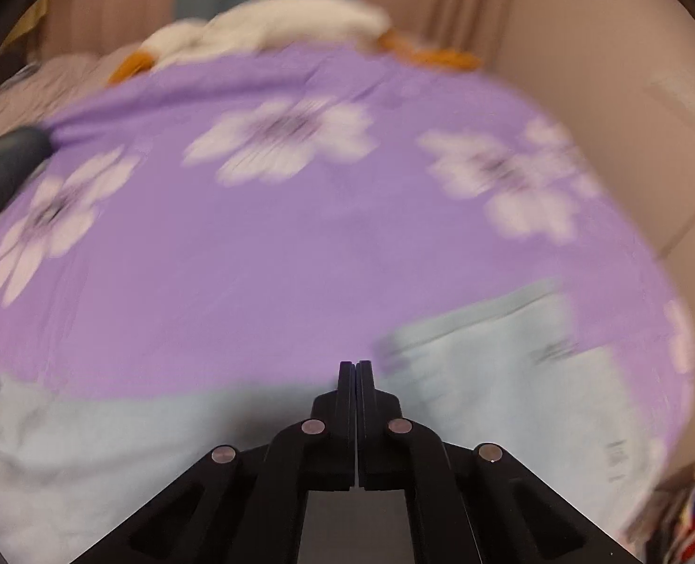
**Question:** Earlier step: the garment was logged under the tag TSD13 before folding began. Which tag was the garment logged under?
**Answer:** TSD13

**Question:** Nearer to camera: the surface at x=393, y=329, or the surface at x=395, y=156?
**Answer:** The surface at x=393, y=329.

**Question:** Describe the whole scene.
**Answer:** A black gripper with closed jaws points toward a purple cloth printed with large pale flowers. A light blue garment lies on the cloth nearest the gripper. At the far end there is a bunched cream and orange-yellow item, with a plain wall or panel on the right.

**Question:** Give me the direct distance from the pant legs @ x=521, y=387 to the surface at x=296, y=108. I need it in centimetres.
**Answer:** 43.6 centimeters.

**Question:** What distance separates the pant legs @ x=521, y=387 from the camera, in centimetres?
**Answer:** 14.6 centimeters.

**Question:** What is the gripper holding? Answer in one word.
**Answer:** Nothing

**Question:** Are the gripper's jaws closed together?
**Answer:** Yes, they are closed.

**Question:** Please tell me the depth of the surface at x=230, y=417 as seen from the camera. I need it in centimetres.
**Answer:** 12.2 centimeters.

